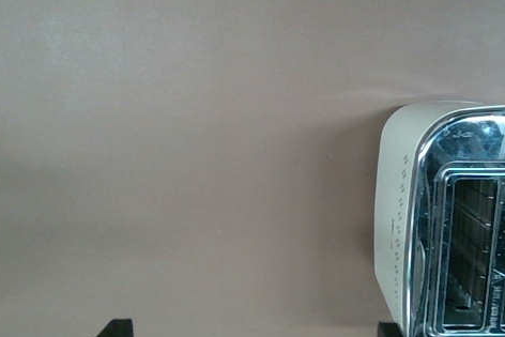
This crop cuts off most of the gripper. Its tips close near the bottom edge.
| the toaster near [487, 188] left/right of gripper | Right |
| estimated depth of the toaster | 35.2 centimeters |
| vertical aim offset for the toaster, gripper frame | Up: 3.1 centimeters |
